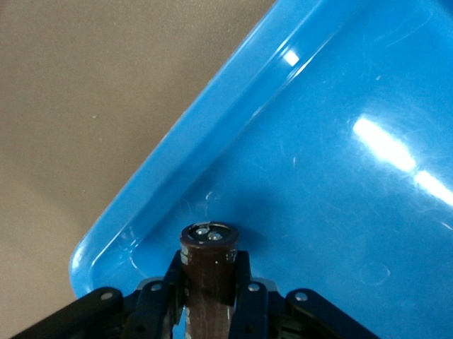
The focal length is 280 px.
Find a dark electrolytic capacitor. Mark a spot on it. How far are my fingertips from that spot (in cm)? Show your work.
Where the fingertips would meet: at (211, 276), depth ~ 16.4 cm
Dark electrolytic capacitor: at (209, 243), depth ~ 13.1 cm
Ahead = object depth - fingertip depth = 13.1 - 16.4 = -3.3 cm
Right of the fingertips ~ 0.1 cm
Down from the fingertips ~ -2.8 cm
Straight-line distance = sqrt(ahead**2 + right**2 + down**2) = sqrt((-3.3)**2 + 0.1**2 + (-2.8)**2) = 4.3 cm
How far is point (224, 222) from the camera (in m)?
0.159
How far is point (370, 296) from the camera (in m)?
0.158
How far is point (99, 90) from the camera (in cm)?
15.4
